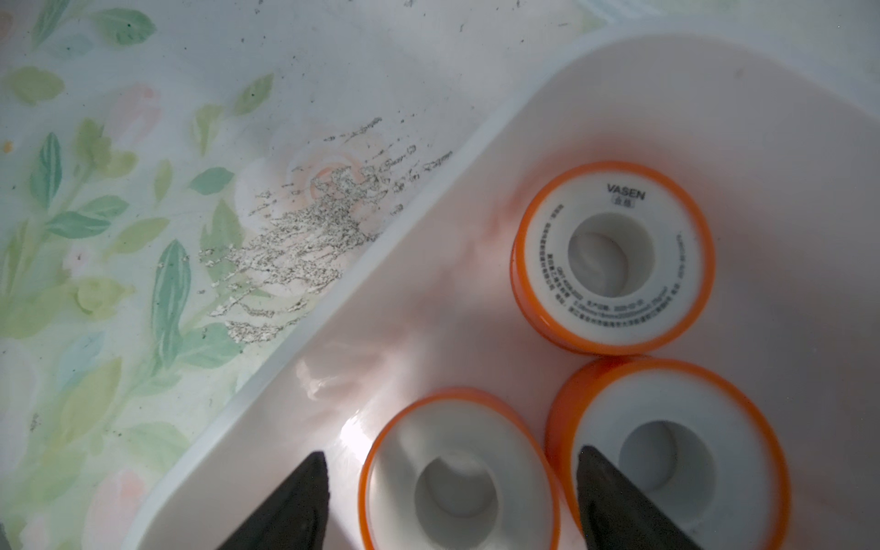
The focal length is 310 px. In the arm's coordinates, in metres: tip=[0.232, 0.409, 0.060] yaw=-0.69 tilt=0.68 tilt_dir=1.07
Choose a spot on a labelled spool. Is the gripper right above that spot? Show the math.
Labelled spool: at (612, 259)
Going straight down, the gripper lands at: (452, 445)
Gap right in the picture ~ 0.068 m
Gap up in the picture ~ 0.069 m
Picture right, in the arm's axes = (cos(yaw), sin(yaw)) = (cos(-0.69), sin(-0.69)) = (0.771, -0.637)
Picture up, in the arm's axes = (-sin(yaw), cos(yaw)) = (0.637, 0.771)
Move = gap right * picture right + gap up * picture up = 0.068 * (0.771, -0.637) + 0.069 * (0.637, 0.771) = (0.096, 0.010) m
Target = tip + move = (0.232, 0.409) + (0.096, 0.010) = (0.328, 0.419) m
Distance to move = sqrt(0.096**2 + 0.010**2) = 0.097 m
Lined up (within 0.02 m)? 0.097 >= 0.02, so no
